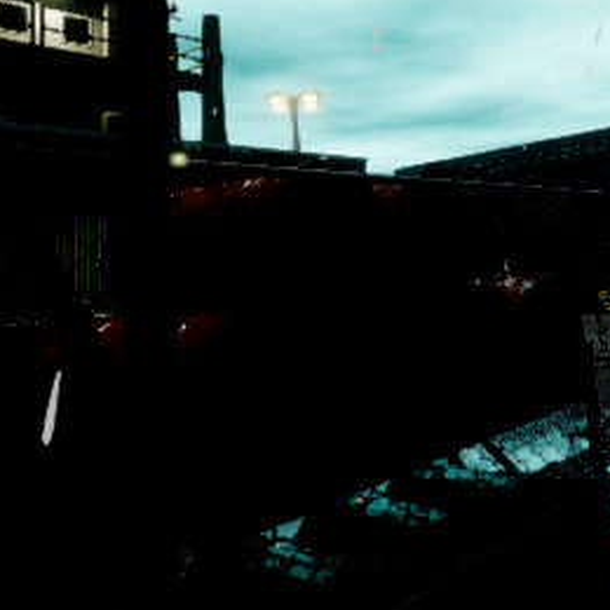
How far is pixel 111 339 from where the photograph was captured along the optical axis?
2991 millimetres

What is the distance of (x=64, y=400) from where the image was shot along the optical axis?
118 inches

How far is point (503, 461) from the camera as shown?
462cm

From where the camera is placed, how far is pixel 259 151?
42.7 feet

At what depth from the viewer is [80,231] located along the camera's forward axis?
11.3 metres

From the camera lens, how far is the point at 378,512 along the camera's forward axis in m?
3.94
